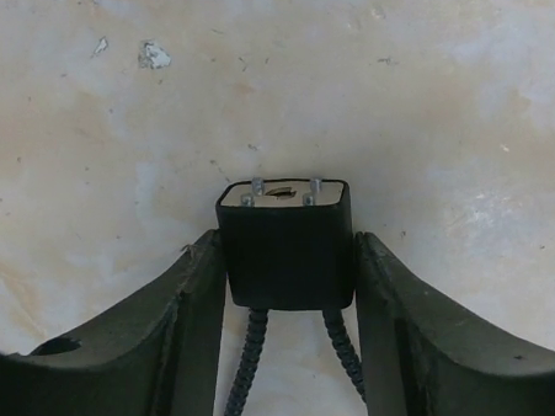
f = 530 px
I'm trying to figure out how much farther back the spot at pixel (25, 196) is than the spot at pixel (342, 49). Any idea? No need to be exact. Write numbers in words.
thirty-two millimetres
I'm trying to figure out how much farther back the spot at pixel (46, 244) is than the spot at pixel (256, 234). Any idea? No need to be exact. Write numbers in words.
thirty-six millimetres
Tell me how far into the scene the spot at pixel (243, 42) sits, measured from the camera. No need to be exact. Write numbers in words.
one hundred thirty-five millimetres
In this picture, how far from the camera is the spot at pixel (234, 249)? No need to be exact. Write numbers in words.
one hundred thirty-seven millimetres
What's the camera depth reading for the spot at pixel (502, 21)? No need to be exact. Write numbers in words.
one hundred twenty-three millimetres
Between the spot at pixel (342, 49) and the spot at pixel (502, 21), what's the distance? No need to be exact. Write numbers in words.
thirty-nine millimetres
